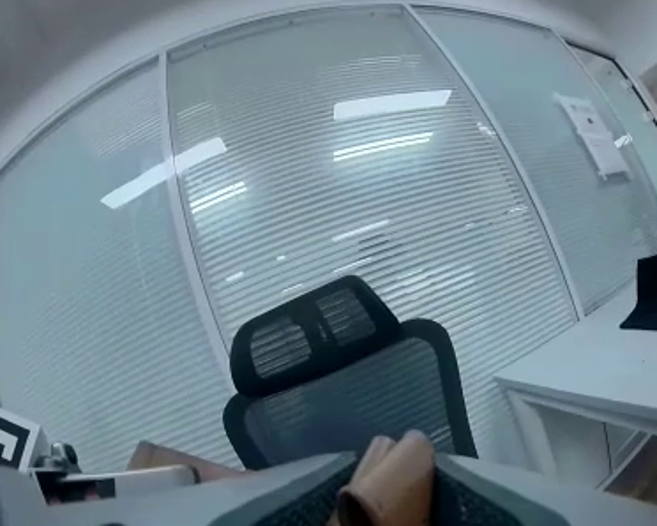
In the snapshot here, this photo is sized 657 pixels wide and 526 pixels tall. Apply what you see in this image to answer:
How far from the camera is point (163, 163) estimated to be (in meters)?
0.853

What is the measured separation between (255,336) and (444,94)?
42.24 inches

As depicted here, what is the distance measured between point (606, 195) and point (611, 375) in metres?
1.046

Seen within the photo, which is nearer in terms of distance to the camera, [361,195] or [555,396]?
[555,396]

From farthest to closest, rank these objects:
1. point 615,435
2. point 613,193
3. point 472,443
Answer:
1. point 613,193
2. point 615,435
3. point 472,443

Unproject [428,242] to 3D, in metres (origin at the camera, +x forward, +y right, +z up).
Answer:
(0.757, 0.289, 0.067)

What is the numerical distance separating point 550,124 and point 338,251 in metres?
1.141

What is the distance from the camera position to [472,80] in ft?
3.178

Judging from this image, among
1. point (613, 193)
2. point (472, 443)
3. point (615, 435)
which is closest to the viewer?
point (472, 443)

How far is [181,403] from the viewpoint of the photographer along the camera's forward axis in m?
0.649

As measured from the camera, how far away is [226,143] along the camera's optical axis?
33.86 inches

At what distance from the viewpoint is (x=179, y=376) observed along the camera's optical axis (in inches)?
26.39

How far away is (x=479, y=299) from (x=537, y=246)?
32.5cm

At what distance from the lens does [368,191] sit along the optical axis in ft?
2.637

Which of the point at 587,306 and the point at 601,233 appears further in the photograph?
the point at 601,233

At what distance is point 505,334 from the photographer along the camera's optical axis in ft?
2.202

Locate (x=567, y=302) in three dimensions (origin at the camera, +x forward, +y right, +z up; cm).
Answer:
(69.5, 82.5, -10.3)

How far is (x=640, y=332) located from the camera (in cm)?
36.1

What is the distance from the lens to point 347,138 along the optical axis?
0.859m

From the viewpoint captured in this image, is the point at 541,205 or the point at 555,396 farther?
the point at 541,205

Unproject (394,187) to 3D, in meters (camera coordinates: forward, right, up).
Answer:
(0.807, 0.194, 0.234)

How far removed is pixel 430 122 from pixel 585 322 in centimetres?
88.5

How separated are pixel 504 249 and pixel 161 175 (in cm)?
112.2
